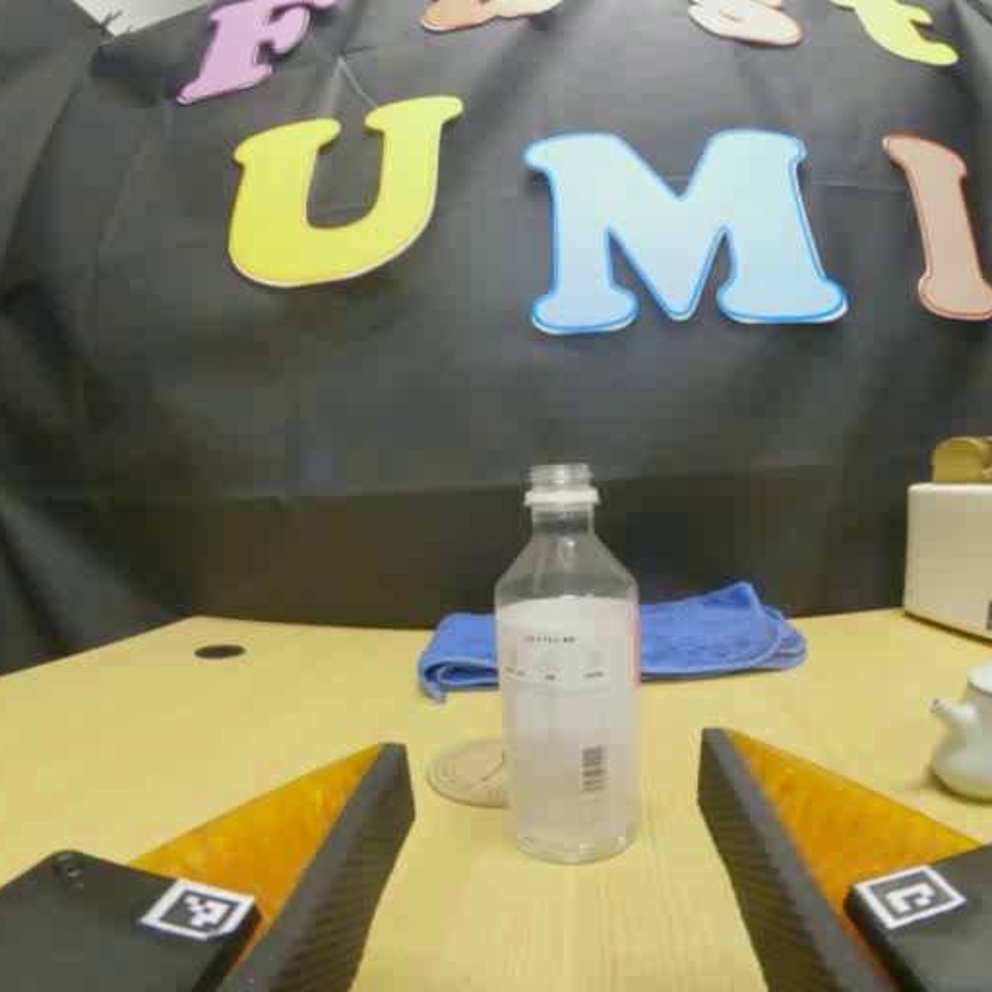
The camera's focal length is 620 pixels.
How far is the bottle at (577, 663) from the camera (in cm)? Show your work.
Real size ~ 5.9 cm
Opposite edges: (498, 666), (637, 661)
Size in the image = sqrt((637 - 498)**2 + (666 - 661)**2) = 139 px
Distance from the camera = focal length * real size / size in the image = 620 * 5.9 / 139 = 26.3 cm
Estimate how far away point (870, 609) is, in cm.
67.4
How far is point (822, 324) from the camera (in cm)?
67.0
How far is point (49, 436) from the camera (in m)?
0.709
